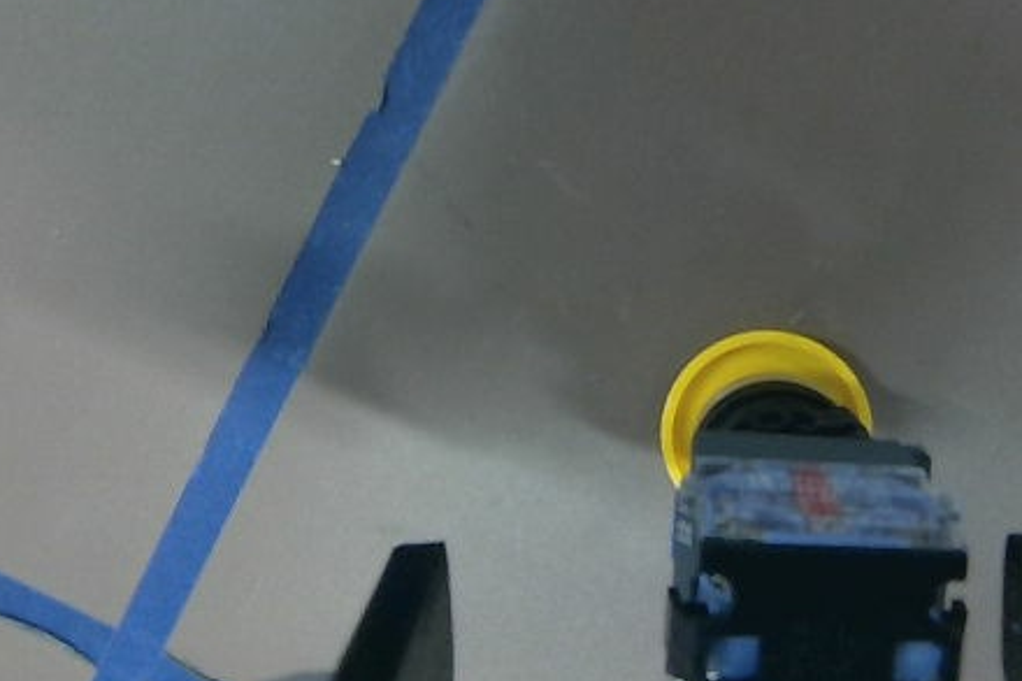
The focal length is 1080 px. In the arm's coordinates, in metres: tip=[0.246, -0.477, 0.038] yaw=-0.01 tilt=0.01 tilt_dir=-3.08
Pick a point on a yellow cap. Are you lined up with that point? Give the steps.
Yellow cap: at (753, 359)
Going straight down, the gripper lands at: (721, 576)
Gap right in the picture ≈ 0.009 m
Gap up in the picture ≈ 0.021 m
Picture right, in the arm's axes = (cos(yaw), sin(yaw)) = (cos(-0.01), sin(-0.01)) = (1.000, -0.010)
Picture up, in the arm's axes = (-sin(yaw), cos(yaw)) = (0.010, 1.000)
Move = gap right × picture right + gap up × picture up = 0.009 × (1.000, -0.010) + 0.021 × (0.010, 1.000) = (0.009, 0.021) m
New position = tip + move = (0.246, -0.477) + (0.009, 0.021) = (0.255, -0.456) m
Distance to move = √(0.009² + 0.021²) = 0.023 m
Lined up (within 0.02 m)? 0.023 ≥ 0.02, so no
